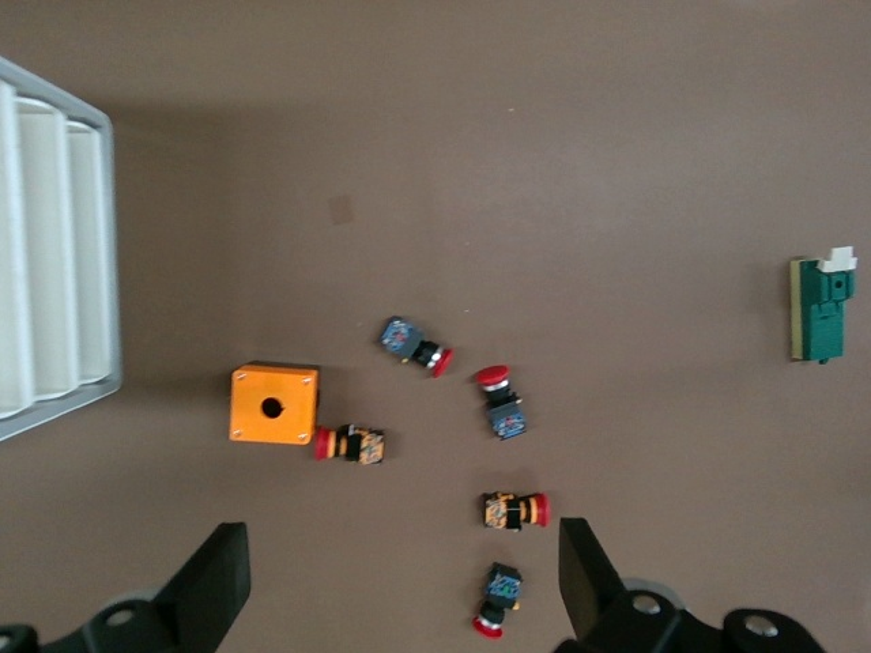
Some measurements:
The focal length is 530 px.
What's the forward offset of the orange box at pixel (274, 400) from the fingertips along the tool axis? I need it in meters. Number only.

0.36

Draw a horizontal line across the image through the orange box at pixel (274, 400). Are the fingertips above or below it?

Below.

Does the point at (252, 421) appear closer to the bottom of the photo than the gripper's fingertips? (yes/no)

No.

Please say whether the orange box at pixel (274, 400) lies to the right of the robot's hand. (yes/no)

No.

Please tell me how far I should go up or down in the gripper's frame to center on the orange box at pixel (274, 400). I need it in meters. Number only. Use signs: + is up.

-0.04

